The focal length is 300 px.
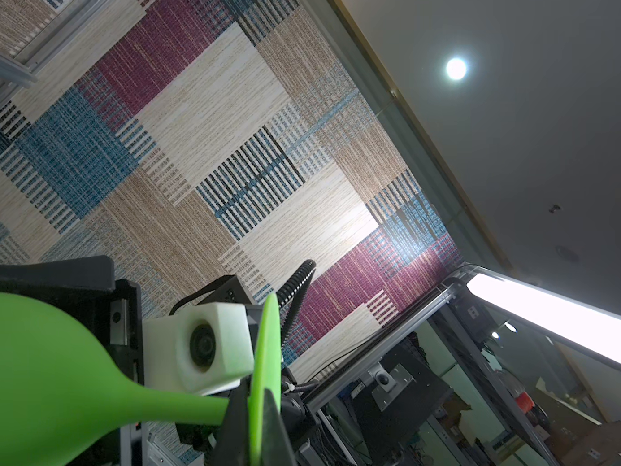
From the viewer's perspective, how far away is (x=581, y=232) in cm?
230.1

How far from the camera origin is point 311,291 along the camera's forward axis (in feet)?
2.611

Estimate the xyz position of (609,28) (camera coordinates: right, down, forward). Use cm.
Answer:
(120.5, -79.1, 151.3)

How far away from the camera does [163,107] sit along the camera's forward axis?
639 millimetres

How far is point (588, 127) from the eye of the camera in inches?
72.42

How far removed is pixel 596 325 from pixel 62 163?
1.060 metres

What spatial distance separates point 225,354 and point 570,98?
7.350 ft

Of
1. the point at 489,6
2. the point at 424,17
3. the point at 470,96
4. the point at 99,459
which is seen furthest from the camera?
the point at 470,96

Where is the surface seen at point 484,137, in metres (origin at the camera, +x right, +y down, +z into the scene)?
(1.172, -0.622, 2.379)

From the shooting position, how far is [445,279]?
2.893ft

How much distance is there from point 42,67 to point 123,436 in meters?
0.791

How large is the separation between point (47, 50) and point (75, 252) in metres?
0.422

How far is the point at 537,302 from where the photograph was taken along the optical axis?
2.203ft

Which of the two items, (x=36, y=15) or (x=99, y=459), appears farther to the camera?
(x=36, y=15)

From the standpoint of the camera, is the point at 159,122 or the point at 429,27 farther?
the point at 429,27

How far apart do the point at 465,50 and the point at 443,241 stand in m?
1.687

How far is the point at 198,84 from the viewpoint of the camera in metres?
0.650

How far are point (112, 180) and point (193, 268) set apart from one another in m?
0.272

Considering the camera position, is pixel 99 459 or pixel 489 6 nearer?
pixel 99 459

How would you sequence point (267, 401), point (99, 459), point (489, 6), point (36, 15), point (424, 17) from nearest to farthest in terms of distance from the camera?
point (267, 401) → point (99, 459) → point (36, 15) → point (489, 6) → point (424, 17)

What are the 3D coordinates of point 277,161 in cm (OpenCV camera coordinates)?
(-8.6, -16.0, 71.7)

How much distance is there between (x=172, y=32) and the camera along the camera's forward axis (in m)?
0.623

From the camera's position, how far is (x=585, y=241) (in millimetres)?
2319
